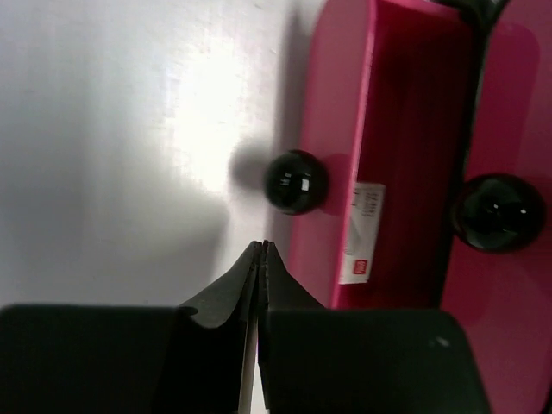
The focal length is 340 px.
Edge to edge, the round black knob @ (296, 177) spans 2.8 cm.
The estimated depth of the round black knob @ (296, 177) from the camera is 14.8 cm.
